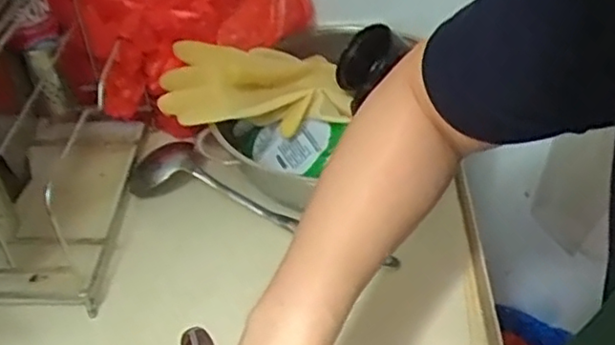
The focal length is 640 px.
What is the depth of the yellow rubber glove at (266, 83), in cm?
75.6
